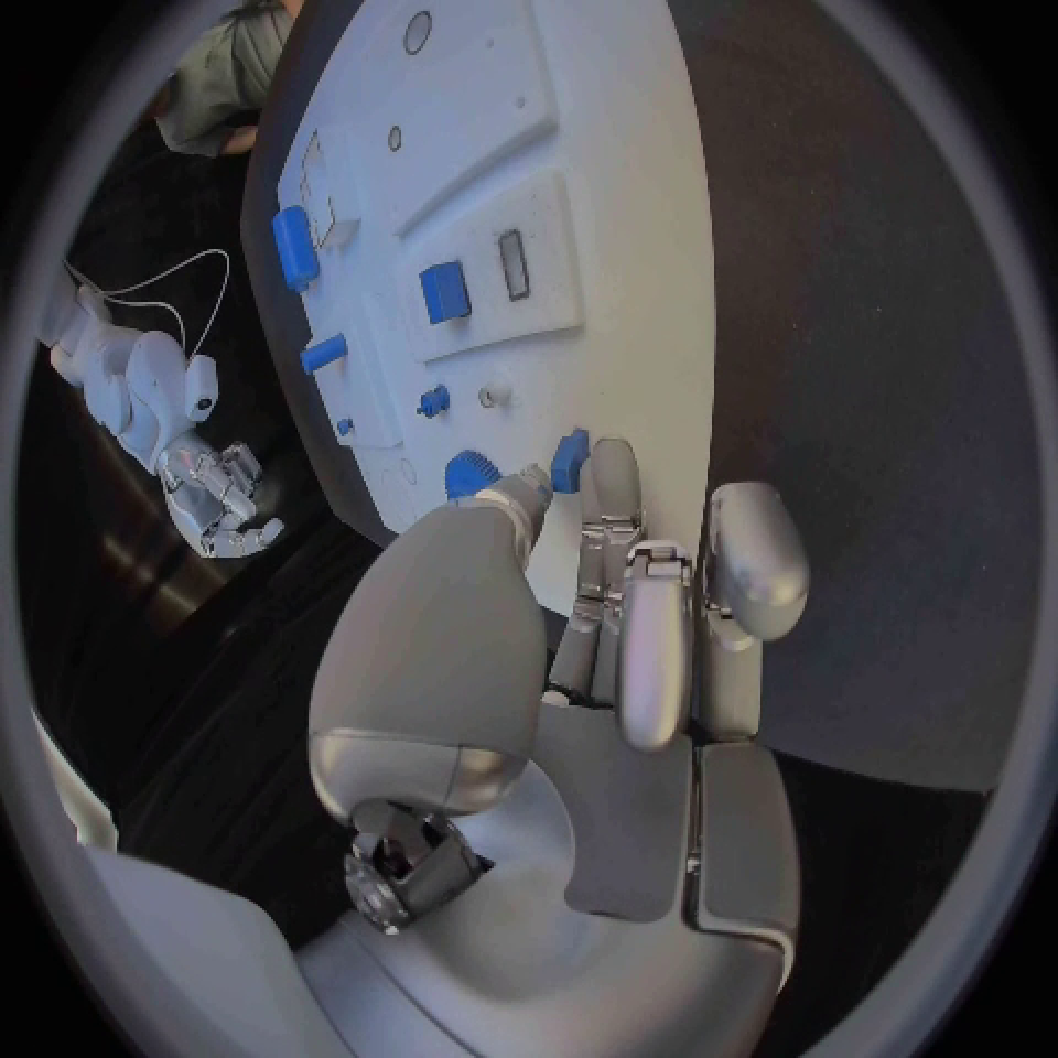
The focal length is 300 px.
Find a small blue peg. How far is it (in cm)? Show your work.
Pixel: (569, 461)
Edges: (559, 492), (580, 427)
Size in the image = √((580 − 559)² + (492 − 427)²) = 68 px
Actual size ≈ 3.0 cm
Depth = focal length × actual size ÷ size in the image = 300 × 3.0 ÷ 68 = 13.2 cm
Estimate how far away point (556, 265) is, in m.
0.100
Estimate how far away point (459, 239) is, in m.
0.114
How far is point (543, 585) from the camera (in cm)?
22.7
